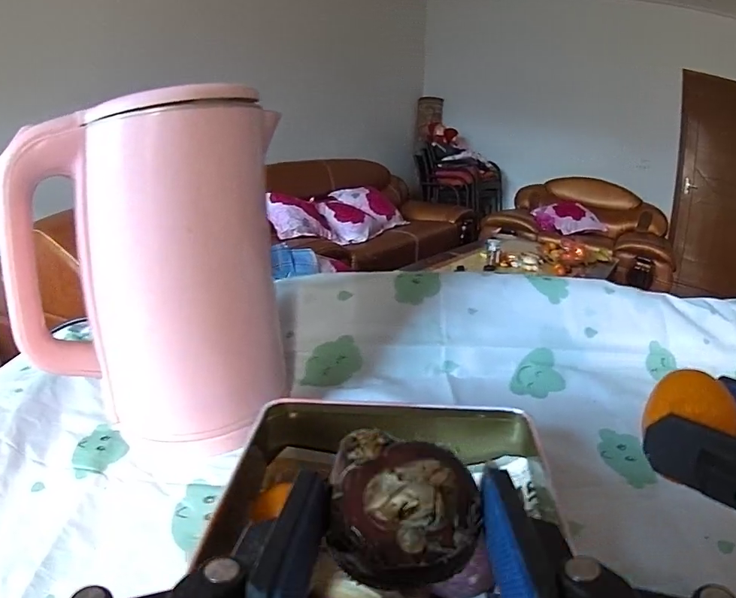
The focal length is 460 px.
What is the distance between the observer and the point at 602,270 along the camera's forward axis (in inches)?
81.66

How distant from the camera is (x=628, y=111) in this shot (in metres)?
3.501

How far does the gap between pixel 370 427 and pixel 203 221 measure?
0.153 meters

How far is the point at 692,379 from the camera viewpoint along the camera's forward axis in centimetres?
12.0

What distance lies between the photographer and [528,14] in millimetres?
3738

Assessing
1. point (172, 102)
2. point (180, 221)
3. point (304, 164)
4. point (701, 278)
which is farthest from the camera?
point (701, 278)

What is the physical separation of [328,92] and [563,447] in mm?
3640

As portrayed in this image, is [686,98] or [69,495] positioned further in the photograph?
[686,98]

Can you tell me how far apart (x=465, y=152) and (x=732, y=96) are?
8.815ft

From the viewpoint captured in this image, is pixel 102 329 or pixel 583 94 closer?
pixel 102 329

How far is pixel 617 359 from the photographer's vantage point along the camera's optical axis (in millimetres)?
391

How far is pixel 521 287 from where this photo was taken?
0.433 metres

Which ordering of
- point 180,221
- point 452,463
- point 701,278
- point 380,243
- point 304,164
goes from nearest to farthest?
1. point 452,463
2. point 180,221
3. point 380,243
4. point 304,164
5. point 701,278

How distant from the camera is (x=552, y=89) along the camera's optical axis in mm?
3841

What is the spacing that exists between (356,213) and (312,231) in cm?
49.5

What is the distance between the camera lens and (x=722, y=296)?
11.075 ft

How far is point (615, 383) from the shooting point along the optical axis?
35.9cm

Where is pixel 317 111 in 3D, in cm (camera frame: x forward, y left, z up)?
(336.7, 40.5, 146.9)

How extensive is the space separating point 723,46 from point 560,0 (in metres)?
1.625

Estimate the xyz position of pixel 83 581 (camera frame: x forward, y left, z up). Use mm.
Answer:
(168, 151, -135)

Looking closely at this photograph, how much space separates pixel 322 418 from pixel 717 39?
4.818 meters

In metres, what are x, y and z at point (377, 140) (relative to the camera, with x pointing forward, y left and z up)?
(4.045, -0.071, 1.463)

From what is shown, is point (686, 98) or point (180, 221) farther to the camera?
point (686, 98)
